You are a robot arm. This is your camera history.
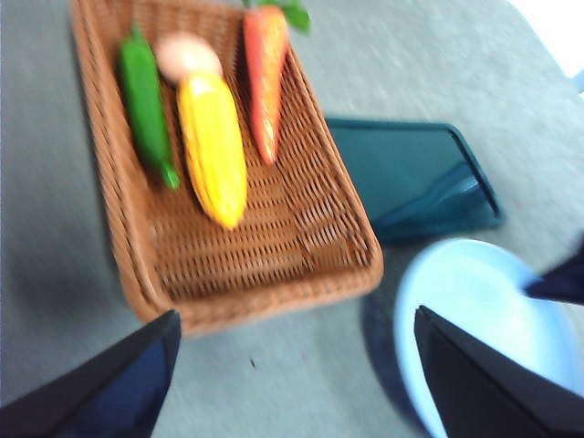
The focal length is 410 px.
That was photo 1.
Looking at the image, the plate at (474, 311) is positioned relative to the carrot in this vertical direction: down.
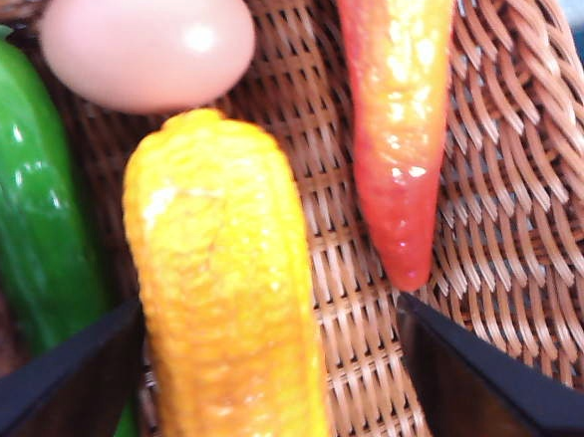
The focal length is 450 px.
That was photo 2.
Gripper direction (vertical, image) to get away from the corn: down.
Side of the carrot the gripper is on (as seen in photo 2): left
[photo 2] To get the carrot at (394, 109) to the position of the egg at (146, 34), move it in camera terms 2.7 inches to the left, 0.8 inches up and 0.2 inches back.
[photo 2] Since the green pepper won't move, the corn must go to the left in the image to meet it.
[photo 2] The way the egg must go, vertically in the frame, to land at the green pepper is down.
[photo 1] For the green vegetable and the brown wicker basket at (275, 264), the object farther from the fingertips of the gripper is the green vegetable.
